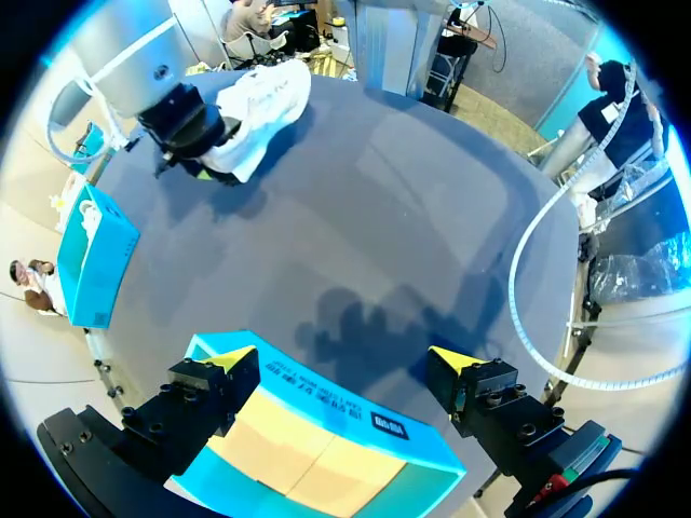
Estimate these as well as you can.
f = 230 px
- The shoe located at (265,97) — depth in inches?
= 11.3
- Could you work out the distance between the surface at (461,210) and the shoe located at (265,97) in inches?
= 15.9
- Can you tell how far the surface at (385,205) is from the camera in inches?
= 15.3
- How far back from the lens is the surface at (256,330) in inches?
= 13.7
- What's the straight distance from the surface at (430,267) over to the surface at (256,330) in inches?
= 12.1
